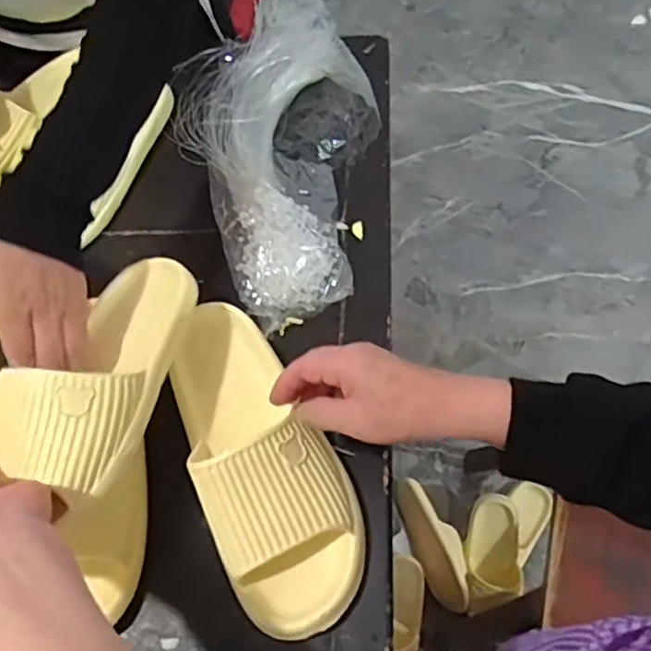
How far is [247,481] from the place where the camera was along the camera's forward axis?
451 millimetres

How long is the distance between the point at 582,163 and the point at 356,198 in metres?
1.369

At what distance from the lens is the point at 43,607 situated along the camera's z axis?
297 mm

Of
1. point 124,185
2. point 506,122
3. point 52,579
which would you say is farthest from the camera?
point 506,122

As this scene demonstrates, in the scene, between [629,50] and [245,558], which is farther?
[629,50]

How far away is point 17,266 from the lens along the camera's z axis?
16.90 inches

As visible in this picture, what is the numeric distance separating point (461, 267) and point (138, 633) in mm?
1292

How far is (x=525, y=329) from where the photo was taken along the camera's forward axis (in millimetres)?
1600

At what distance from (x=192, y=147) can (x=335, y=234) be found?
0.174m

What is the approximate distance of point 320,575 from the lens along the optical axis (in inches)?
18.51

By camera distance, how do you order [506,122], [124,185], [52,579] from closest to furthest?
[52,579] → [124,185] → [506,122]

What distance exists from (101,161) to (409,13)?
5.966 ft

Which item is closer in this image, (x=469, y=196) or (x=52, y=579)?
(x=52, y=579)

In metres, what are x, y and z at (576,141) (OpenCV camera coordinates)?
(0.703, -0.516, 1.806)

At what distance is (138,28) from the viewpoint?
0.641 metres

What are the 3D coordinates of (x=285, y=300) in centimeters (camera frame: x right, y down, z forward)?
(-3.5, -2.2, 56.4)

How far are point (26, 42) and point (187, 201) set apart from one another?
301 millimetres

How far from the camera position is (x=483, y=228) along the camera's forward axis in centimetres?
170.2

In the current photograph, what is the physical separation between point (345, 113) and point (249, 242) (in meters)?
0.180

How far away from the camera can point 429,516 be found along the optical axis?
1294 mm

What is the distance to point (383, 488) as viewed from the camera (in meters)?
0.510

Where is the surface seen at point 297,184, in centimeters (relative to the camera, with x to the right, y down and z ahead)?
(-2.6, -13.2, 60.0)

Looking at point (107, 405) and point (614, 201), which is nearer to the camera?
point (107, 405)
